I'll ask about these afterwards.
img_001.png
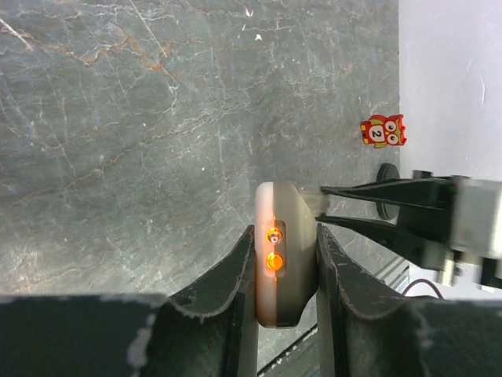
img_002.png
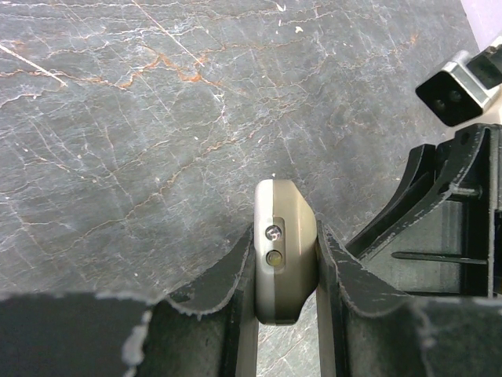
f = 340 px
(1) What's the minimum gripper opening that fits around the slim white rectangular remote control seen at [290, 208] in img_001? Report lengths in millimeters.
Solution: 20 mm
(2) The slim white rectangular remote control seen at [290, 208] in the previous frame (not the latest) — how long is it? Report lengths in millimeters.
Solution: 47 mm
